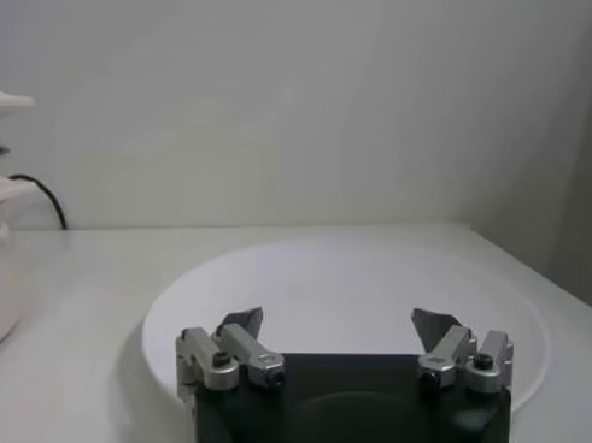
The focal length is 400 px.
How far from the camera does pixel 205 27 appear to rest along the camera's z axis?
21.63 inches

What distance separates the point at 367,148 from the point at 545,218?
1.130ft

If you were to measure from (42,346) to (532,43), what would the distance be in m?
0.715

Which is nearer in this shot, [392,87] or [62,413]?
[62,413]

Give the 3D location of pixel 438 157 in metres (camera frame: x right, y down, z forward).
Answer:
(0.227, -0.103, 0.616)

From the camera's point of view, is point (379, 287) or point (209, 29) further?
point (209, 29)

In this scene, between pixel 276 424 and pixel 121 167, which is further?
pixel 121 167

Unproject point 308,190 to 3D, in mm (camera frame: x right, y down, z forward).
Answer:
(20, -48, 621)

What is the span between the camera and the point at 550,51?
576mm

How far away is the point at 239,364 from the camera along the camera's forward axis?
0.497ft

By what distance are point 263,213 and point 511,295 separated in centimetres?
38.6

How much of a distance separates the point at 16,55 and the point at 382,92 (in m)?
0.511

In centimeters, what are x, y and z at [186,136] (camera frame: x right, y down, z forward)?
(-16.0, -12.4, 59.0)

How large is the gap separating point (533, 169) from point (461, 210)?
137mm

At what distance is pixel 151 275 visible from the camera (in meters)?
0.461

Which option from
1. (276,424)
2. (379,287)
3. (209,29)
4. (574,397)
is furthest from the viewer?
(209,29)

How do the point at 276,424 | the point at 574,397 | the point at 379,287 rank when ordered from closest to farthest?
1. the point at 276,424
2. the point at 574,397
3. the point at 379,287

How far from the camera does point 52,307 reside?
39.3cm

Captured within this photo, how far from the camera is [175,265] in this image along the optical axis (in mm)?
487

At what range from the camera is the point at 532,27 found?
0.565 metres

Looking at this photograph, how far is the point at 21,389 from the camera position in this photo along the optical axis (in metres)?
0.283

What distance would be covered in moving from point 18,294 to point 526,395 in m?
0.399

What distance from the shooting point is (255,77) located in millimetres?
569
